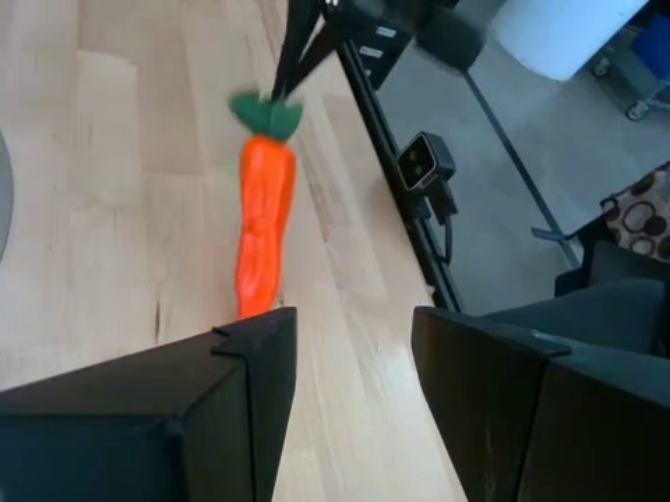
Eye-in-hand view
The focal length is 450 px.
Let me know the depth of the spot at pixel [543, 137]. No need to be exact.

Along the camera's viewing axis, the spot at pixel [543, 137] is 249 cm out.

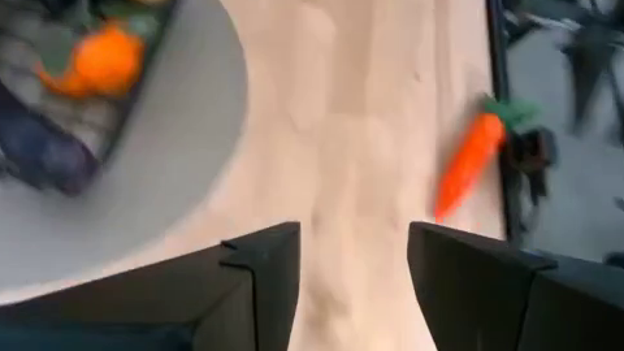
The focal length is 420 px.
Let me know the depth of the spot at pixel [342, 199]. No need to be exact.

Along the camera's viewing axis, the spot at pixel [342, 199] is 44 cm out.

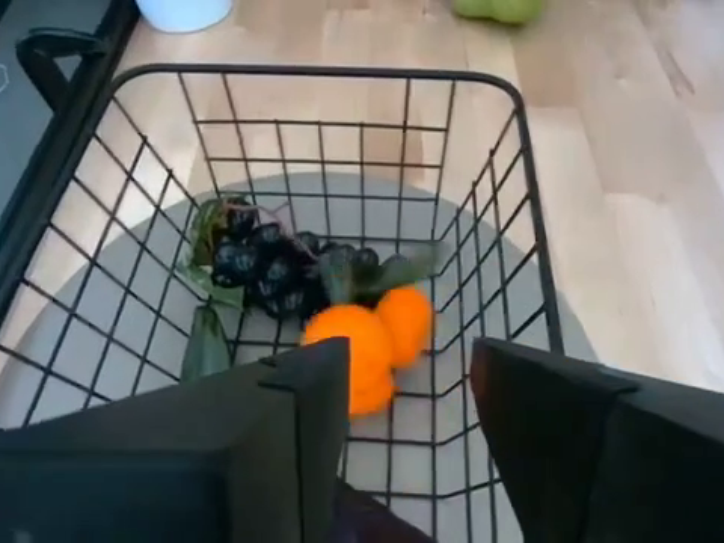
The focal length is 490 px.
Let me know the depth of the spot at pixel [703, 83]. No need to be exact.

Along the camera's viewing axis, the spot at pixel [703, 83] is 46 cm out.

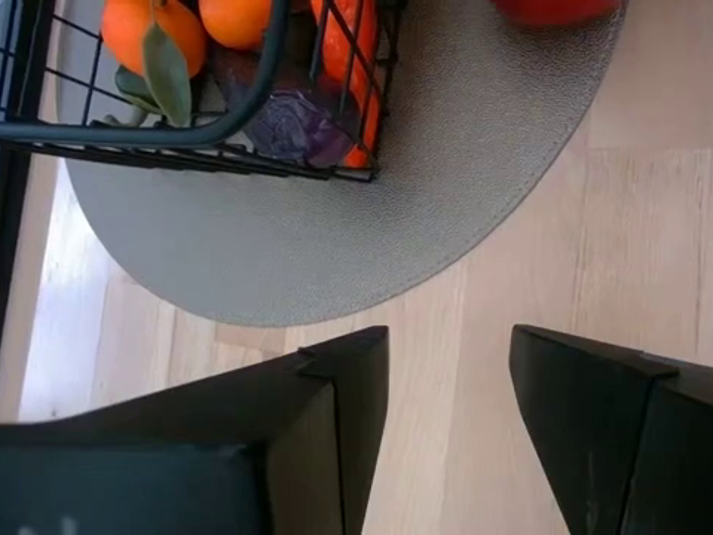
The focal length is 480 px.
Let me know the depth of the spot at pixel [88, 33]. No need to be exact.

Along the camera's viewing axis, the spot at pixel [88, 33] is 34 cm out.

